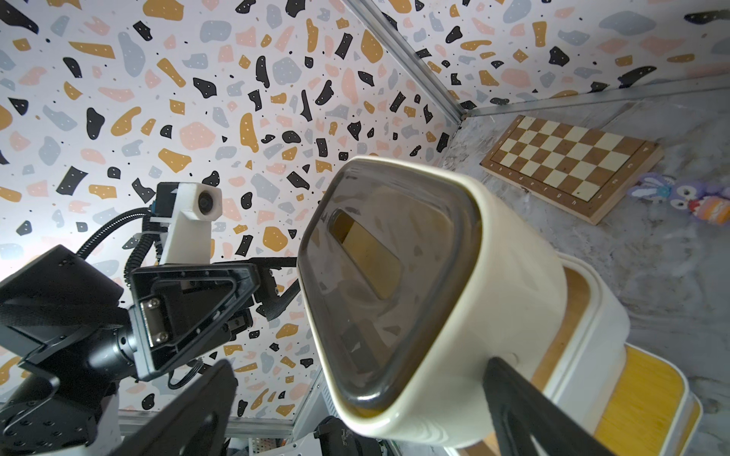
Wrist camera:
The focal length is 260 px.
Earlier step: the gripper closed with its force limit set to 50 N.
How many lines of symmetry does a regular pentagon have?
A regular pentagon has five lines of symmetry.

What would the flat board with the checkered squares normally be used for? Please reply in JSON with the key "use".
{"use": "playing board games such as chess or checkers"}

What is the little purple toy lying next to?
The purple toy is next to the checkered wooden board.

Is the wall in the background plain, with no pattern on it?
No, it's covered in colourful flecks.

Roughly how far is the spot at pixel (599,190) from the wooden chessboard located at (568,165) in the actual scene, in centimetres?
~6.4 cm

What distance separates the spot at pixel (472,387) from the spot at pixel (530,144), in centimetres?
Looks like 52.1 cm.

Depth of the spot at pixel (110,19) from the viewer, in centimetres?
About 43.9 cm.

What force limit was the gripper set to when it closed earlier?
The gripper's force limit was set to 50 N.

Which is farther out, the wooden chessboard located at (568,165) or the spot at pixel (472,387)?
The more distant is the wooden chessboard located at (568,165).

